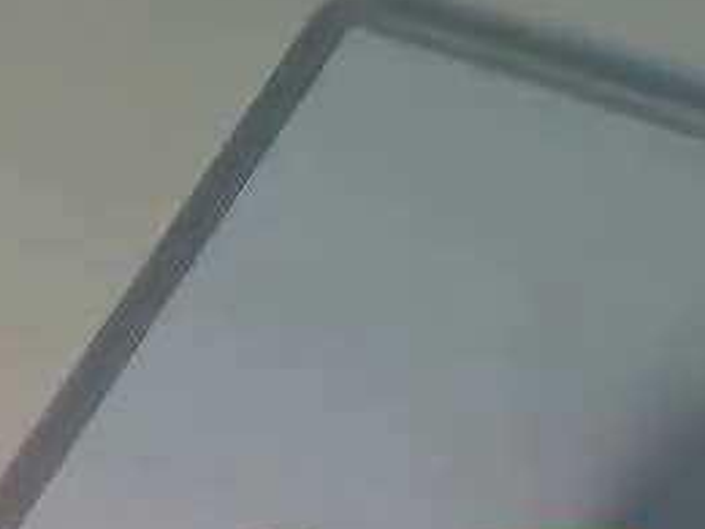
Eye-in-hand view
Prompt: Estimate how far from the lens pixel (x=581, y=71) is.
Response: about 66.3 cm

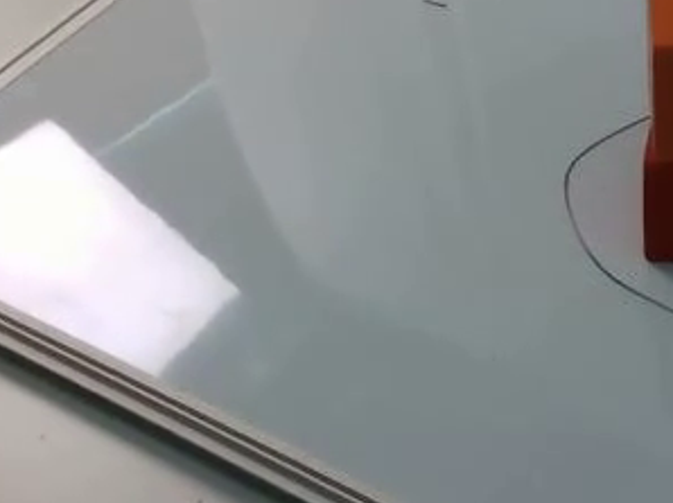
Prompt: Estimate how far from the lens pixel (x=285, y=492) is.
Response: about 47.7 cm

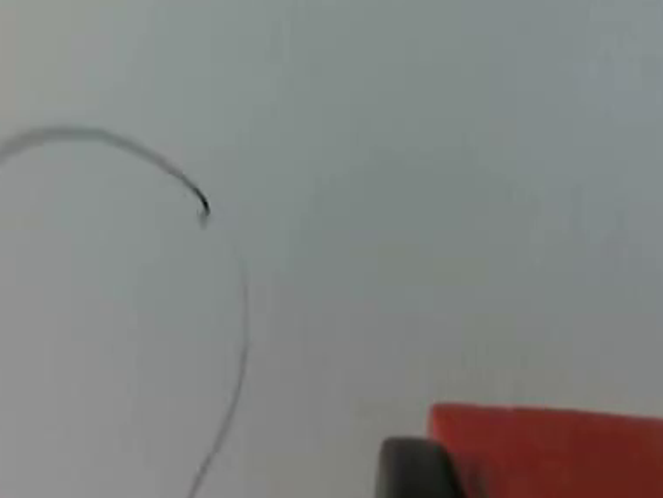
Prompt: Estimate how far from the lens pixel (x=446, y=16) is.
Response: about 32.8 cm

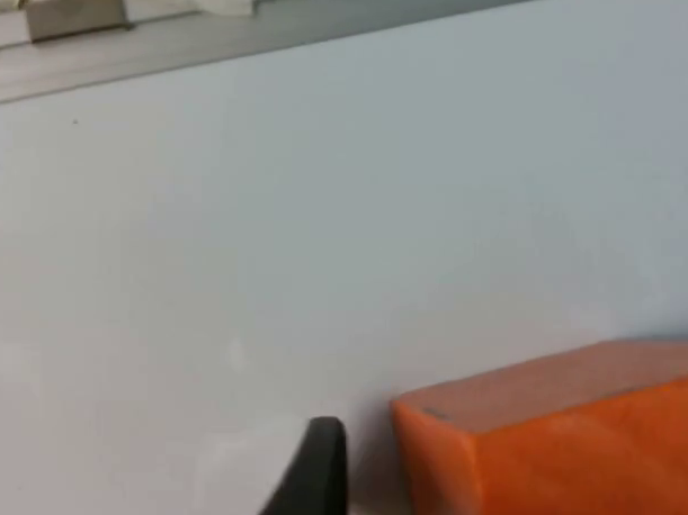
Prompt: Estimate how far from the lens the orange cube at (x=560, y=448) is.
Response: about 8.9 cm

